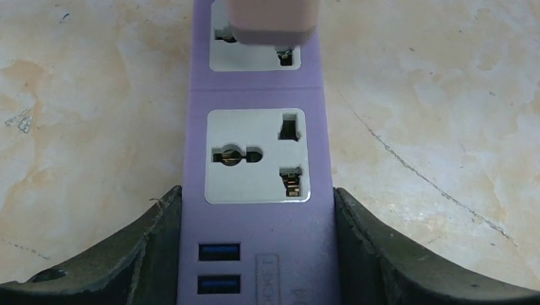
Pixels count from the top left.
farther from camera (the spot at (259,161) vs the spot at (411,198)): The spot at (411,198).
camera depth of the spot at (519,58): 0.189 m.
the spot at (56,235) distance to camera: 0.155 m.
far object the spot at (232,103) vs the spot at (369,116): The spot at (369,116).
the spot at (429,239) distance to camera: 0.157 m.
